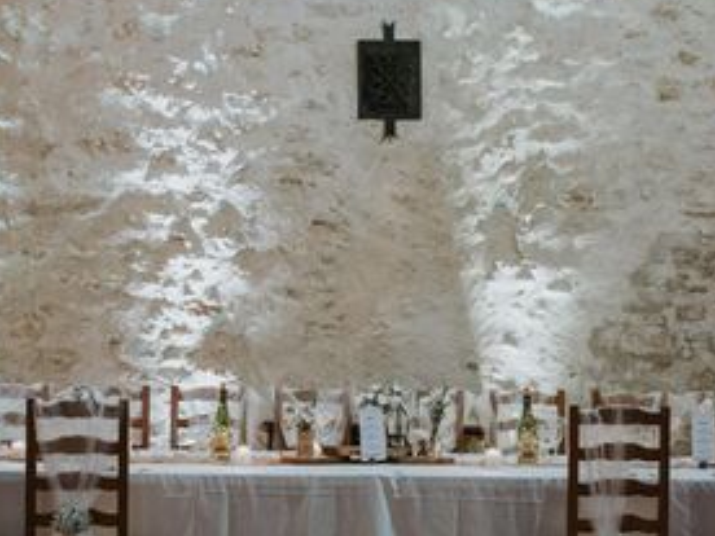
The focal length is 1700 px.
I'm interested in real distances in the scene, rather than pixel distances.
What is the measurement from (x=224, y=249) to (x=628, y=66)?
89.6 inches

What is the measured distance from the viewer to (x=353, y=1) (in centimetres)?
874

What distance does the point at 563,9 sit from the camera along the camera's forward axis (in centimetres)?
874

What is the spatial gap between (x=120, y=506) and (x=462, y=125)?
350cm

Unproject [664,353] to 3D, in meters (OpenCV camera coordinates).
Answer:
(1.56, 0.43, 8.69)

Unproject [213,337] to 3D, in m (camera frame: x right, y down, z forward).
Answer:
(-0.73, 0.35, 8.67)

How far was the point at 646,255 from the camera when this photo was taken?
869cm

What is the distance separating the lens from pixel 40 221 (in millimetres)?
8662

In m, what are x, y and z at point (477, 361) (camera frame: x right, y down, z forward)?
(0.61, 0.47, 8.66)

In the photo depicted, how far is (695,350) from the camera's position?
8.70 m

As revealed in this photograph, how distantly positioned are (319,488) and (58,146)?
3.18 meters

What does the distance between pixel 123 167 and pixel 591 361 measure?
258 cm

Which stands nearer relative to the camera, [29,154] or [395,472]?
[395,472]

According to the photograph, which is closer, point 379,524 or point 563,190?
point 379,524

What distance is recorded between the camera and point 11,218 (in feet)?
28.4

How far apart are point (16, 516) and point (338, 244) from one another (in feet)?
9.54

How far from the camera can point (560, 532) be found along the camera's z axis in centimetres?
621

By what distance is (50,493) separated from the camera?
5.95 m

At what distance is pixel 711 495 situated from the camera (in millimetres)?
6276

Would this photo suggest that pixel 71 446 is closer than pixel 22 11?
Yes

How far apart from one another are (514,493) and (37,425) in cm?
172
